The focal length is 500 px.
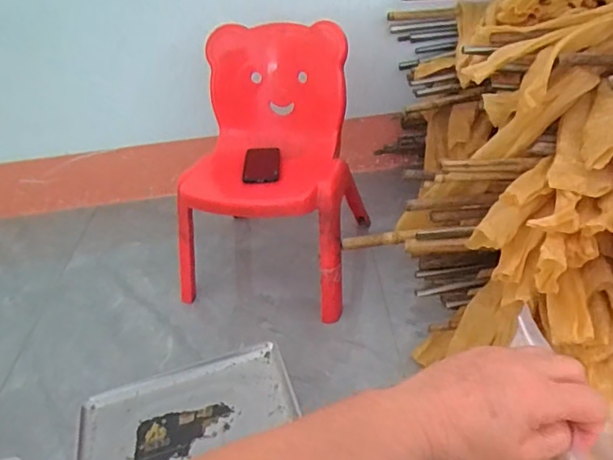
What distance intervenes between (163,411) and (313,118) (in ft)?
2.22

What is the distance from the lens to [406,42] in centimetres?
132.7

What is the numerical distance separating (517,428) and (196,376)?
0.64 meters

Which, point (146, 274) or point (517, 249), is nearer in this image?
point (517, 249)

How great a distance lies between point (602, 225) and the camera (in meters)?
0.63

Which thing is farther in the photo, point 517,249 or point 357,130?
point 357,130

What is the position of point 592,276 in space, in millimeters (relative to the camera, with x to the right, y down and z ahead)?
(379, 62, 668)

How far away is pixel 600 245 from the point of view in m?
0.67

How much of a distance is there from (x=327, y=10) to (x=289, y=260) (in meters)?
0.66

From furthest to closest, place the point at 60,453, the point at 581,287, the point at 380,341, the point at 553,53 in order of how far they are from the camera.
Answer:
the point at 380,341 > the point at 60,453 > the point at 553,53 > the point at 581,287

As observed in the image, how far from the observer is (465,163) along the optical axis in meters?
0.84

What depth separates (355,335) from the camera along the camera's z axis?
1.02m

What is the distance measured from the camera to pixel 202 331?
1094mm

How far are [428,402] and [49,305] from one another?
3.779 ft

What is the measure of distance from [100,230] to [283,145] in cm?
63.2

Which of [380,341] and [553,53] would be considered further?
[380,341]

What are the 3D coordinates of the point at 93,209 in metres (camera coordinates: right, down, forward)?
(-0.645, -0.063, 1.526)

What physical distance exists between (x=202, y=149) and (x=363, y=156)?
1.810 ft

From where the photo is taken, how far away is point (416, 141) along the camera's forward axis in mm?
1350

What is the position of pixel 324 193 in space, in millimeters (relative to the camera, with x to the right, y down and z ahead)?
(35, -72, 989)

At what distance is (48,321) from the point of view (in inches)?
46.98

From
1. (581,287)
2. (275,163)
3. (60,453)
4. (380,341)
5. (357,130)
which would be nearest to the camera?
(581,287)

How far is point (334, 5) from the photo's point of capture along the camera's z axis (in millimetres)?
1315
